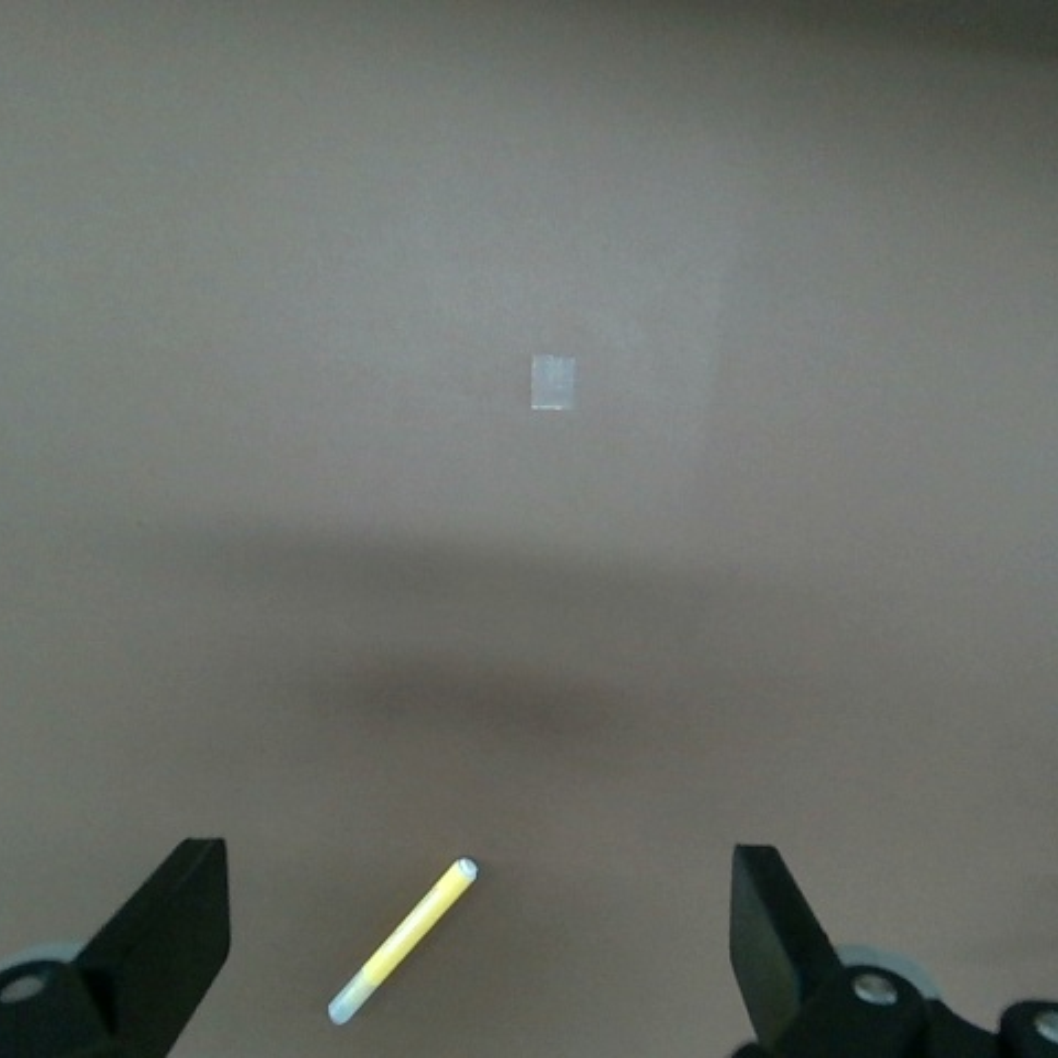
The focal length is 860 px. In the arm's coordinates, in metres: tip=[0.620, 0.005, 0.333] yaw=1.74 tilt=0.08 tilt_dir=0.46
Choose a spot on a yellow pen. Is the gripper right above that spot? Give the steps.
Yellow pen: pixel (463, 871)
Where the gripper would land: (504, 550)
Gap right in the image ≈ -0.030 m
Gap up in the image ≈ -0.196 m
Image right, in the arm's axes = (cos(yaw), sin(yaw)) = (cos(1.74), sin(1.74)) = (-0.168, 0.986)
Image up, in the arm's axes = (-sin(yaw), cos(yaw)) = (-0.986, -0.168)
Move = gap right × image right + gap up × image up = -0.030 × (-0.168, 0.986) + (-0.196) × (-0.986, -0.168) = (0.198, 0.003) m
Goal = tip + move = (0.620, 0.005) + (0.198, 0.003) = (0.818, 0.008) m
Distance to move = √(0.198² + 0.003²) = 0.198 m
Lined up (within 0.02 m)? 0.198 ≥ 0.02, so no
